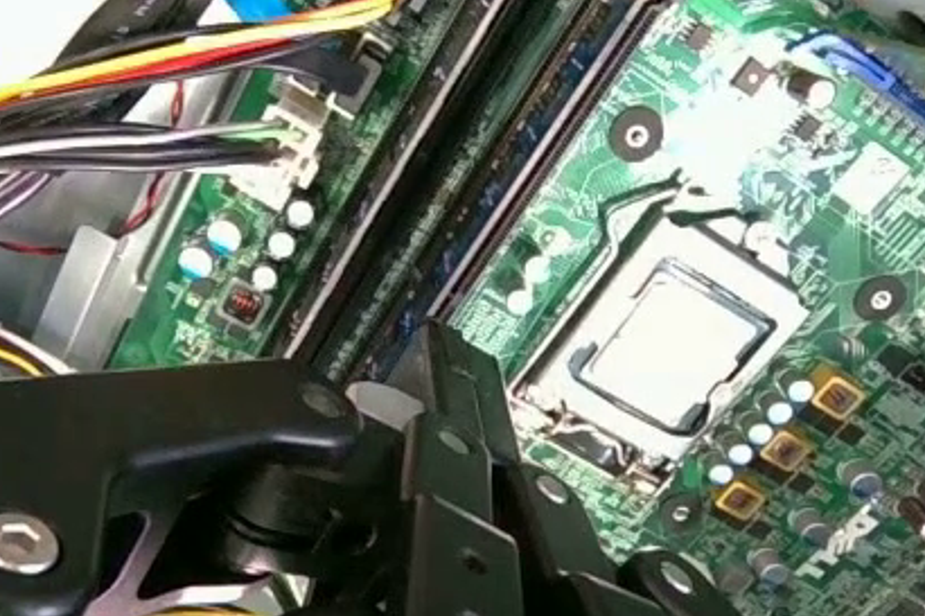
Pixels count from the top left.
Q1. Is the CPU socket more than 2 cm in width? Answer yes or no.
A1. yes

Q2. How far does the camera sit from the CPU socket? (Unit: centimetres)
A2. 21.6

